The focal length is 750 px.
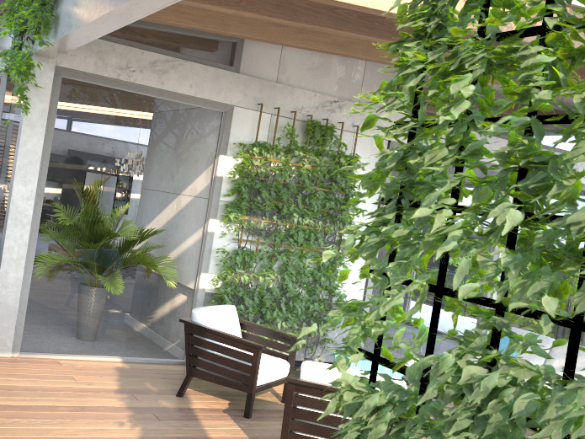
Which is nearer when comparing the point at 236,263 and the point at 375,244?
the point at 375,244

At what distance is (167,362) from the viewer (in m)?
7.37

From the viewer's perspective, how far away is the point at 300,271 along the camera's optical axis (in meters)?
7.90

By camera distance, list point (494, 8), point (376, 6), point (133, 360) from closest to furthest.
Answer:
point (494, 8)
point (376, 6)
point (133, 360)

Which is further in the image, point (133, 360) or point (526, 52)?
point (133, 360)

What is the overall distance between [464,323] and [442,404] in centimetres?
796

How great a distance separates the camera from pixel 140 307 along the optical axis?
23.7 ft

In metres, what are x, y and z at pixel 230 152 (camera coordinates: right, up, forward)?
(-0.63, 0.68, 7.54)

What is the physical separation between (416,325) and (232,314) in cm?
474

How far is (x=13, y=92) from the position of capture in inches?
237

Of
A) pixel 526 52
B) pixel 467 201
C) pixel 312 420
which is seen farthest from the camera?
pixel 467 201

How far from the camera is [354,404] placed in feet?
6.68

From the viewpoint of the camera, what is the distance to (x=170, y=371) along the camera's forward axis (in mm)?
7080

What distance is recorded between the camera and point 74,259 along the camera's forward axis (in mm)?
6836

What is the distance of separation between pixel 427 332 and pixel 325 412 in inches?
14.4

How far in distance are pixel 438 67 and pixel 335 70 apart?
6.26 m

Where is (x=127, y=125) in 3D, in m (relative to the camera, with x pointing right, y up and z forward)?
(-1.56, 0.89, 6.98)

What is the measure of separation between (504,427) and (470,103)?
2.37 ft

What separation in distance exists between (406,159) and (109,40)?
545 centimetres

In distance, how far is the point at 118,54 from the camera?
22.4ft

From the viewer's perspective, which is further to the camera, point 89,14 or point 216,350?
point 216,350

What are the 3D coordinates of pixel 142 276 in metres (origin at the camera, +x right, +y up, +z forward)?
(-1.46, -0.56, 7.20)

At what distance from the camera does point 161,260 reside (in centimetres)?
728
